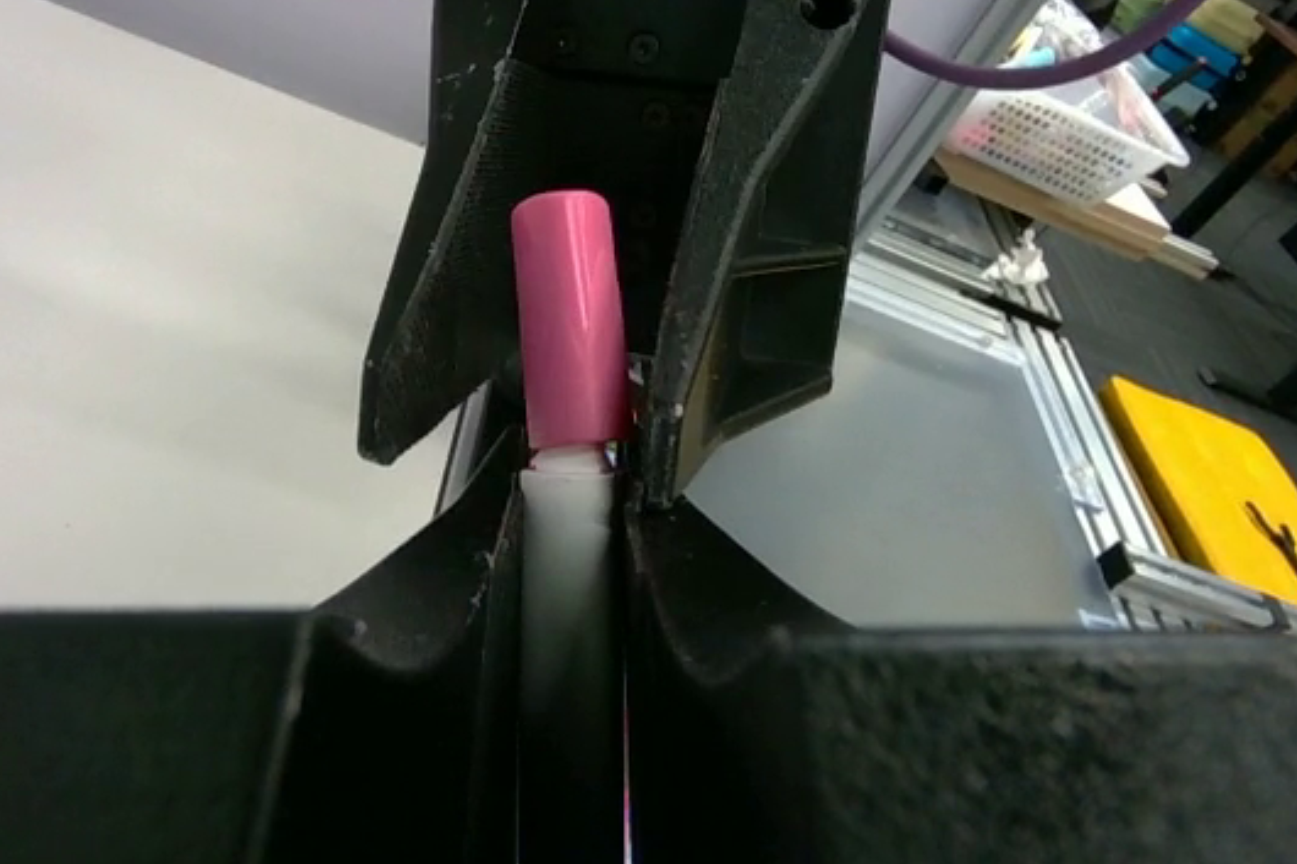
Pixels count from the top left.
Estimate the camera's range to the pink-red pen cap near (561,228). Measure in millimeters. A rough figure will do. Number only. Answer: 126
Jaw opening for the pink-red pen cap near (561,228)? Measure in millimeters. A rough figure will do. Number only. Answer: 13
What would a ruler say the pink-red pen cap near (561,228) is, lengthwise? Measure in millimeters. A rough figure will do. Number only. Answer: 34
